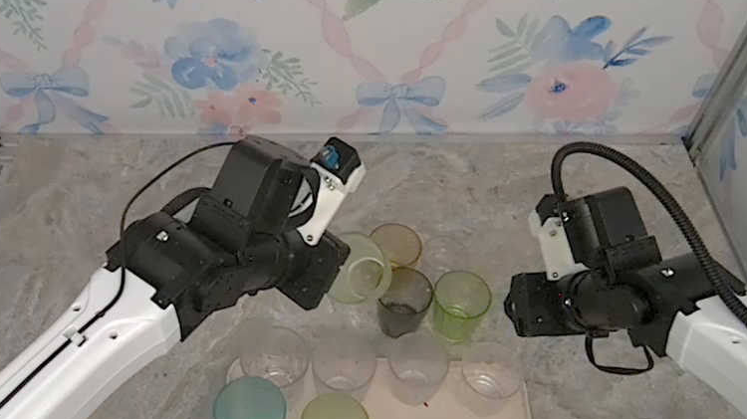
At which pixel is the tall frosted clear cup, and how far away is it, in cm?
(345, 359), 93.6 cm
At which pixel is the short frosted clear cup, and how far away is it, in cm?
(417, 363), 94.9 cm
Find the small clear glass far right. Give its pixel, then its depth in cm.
(489, 373), 94.7 cm
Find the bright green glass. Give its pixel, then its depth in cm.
(454, 305), 102.9 cm
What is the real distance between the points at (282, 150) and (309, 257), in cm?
11.5
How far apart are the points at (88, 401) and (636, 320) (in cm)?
42.6
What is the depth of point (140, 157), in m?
1.225
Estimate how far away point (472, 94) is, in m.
1.228
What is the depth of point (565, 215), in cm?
69.7
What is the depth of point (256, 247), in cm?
60.3
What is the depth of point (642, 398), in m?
0.952
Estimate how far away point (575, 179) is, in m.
1.203
